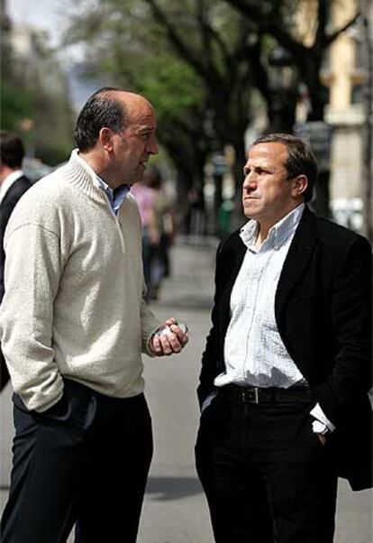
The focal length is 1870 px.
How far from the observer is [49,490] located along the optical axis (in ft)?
17.7

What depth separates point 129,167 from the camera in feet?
18.4

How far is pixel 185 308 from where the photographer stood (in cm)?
2653

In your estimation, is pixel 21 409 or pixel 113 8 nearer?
pixel 21 409

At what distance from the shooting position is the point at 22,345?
5.26m

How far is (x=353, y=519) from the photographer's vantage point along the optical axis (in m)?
9.49

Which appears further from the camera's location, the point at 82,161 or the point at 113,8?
the point at 113,8

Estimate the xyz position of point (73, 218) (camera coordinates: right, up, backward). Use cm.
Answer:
(-33, 15, -540)

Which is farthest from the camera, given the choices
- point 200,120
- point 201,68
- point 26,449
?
point 200,120

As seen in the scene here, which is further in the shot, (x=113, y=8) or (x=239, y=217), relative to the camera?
(x=113, y=8)

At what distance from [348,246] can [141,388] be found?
0.78 metres

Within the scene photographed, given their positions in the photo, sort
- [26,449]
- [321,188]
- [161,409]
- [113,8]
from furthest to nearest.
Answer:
[113,8], [321,188], [161,409], [26,449]

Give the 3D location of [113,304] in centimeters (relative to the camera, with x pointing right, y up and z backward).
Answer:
(-22, -10, -551)

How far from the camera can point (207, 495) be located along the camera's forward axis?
6.11m

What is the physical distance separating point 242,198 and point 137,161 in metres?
0.52

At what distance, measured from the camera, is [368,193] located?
3330cm

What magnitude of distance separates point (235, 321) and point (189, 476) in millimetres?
4932

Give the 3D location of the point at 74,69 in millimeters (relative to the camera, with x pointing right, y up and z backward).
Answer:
(-4365, 7871, -72576)

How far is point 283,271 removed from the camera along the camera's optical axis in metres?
5.88

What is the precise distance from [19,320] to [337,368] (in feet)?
3.39

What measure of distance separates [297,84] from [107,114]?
33.8 m

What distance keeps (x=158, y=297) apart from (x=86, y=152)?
2306cm

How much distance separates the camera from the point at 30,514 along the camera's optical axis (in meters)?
5.41
